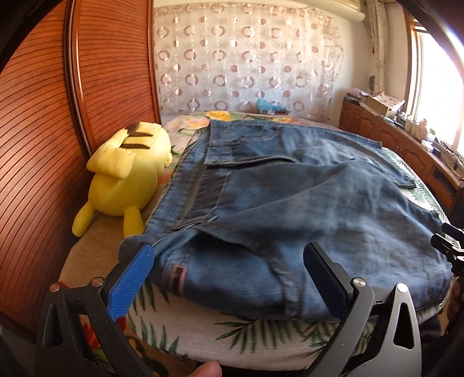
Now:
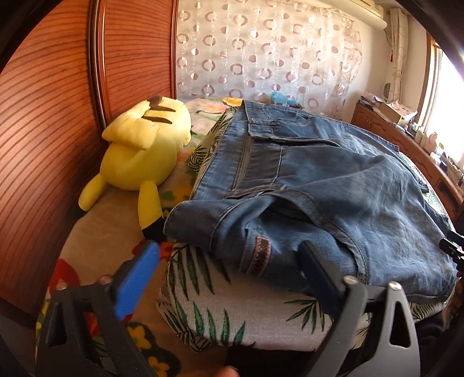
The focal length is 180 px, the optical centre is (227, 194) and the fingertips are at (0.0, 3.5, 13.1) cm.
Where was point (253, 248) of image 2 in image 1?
[168, 274]
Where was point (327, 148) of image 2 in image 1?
[278, 166]
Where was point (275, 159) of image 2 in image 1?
[219, 187]
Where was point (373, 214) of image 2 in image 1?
[327, 232]
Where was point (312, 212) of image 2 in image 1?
[243, 240]
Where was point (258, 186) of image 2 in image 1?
[196, 217]
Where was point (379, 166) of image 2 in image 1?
[335, 178]
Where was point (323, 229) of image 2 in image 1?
[258, 255]
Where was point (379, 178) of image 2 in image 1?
[331, 194]
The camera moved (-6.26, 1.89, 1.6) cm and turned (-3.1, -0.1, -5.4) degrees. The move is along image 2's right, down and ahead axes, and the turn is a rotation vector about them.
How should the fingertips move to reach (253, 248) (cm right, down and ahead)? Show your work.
In image 1: (168, 274)
Lens distortion: too large to triangulate
Estimated depth ≈ 11.0 cm
Right of the camera = (x - centre x) * depth / focal length = (253 - 227) * 11.0 / 180 = 1.6 cm
Down from the camera = (y - centre y) * depth / focal length = (248 - 194) * 11.0 / 180 = 3.3 cm
From the fingertips = (right, down, depth) - fingertips = (1.6, 3.3, 11.0) - (0.0, 3.5, 13.1) = (1.6, -0.2, -2.1) cm
Between the fingers? yes
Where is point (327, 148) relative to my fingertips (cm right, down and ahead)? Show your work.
In image 1: (278, 166)
Lens distortion: too large to triangulate
Estimated depth ≈ 20.2 cm
Right of the camera ≈ 13.1 cm
Down from the camera ≈ -6.1 cm
From the fingertips = (right, down, depth) - fingertips = (13.1, -6.1, 20.2) - (0.0, 3.5, 13.1) = (13.1, -9.6, 7.1) cm
Between the fingers? no
